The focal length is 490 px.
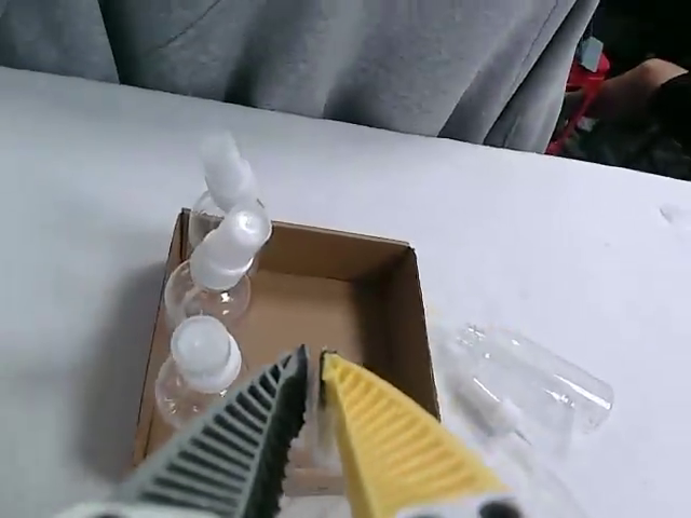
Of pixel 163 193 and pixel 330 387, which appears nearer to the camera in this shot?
pixel 330 387

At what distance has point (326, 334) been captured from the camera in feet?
1.04

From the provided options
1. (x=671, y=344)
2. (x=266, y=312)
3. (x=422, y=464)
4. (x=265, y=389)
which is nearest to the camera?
(x=422, y=464)

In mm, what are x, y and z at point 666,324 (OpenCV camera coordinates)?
(266, 52, 407)

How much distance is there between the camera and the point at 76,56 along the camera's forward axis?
395 mm

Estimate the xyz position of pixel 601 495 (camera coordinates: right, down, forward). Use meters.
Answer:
(0.162, 0.149, 0.310)

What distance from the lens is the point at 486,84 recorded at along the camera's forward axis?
0.46 meters

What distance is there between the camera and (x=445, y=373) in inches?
12.91

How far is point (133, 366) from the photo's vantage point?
27.8 cm

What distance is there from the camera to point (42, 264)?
11.63 inches

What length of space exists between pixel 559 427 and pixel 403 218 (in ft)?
0.62

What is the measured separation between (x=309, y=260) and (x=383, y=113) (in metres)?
0.20

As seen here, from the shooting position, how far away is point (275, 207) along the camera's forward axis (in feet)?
1.20

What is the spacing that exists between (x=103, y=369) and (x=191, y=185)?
0.14 m

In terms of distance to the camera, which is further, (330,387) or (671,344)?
(671,344)

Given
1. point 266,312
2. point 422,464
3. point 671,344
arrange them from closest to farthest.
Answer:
point 422,464, point 266,312, point 671,344

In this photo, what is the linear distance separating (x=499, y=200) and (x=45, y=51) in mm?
399

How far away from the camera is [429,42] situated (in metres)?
0.42

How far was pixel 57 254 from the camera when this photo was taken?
0.30m

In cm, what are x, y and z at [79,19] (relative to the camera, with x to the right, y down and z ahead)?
(-21.3, -19.2, 38.7)

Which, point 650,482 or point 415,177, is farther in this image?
point 415,177

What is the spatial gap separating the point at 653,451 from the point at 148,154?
41.8 cm

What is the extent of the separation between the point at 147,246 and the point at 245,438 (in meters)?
0.26
